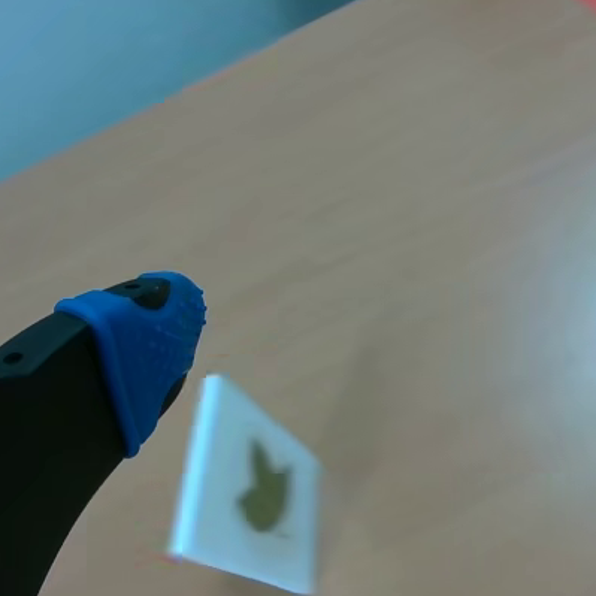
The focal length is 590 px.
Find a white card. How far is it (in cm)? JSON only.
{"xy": [275, 553], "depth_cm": 23.5}
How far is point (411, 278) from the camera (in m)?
0.330
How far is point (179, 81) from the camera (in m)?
0.872
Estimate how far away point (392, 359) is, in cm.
30.4
